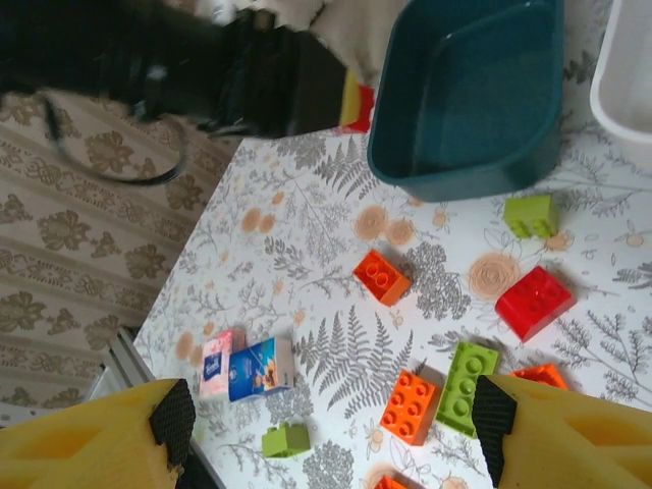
**Scanning this photo from top to bottom, which of the small green lego at pixel (528, 216) or the long green lego at pixel (474, 361) do you reach last?**
the long green lego

**Suppose the image is cut in two down the middle and only the right piece is saved. Is the small green lego at pixel (528, 216) in the saved piece?**
yes

**False or true: from the camera, it is false that the orange lego at pixel (409, 415) is left of the red lego at pixel (537, 300)?**
false

**Using pixel coordinates with the origin at the top-left corner, does the orange lego at pixel (409, 415) have a larger x value than the small green lego at pixel (528, 216)?**
no

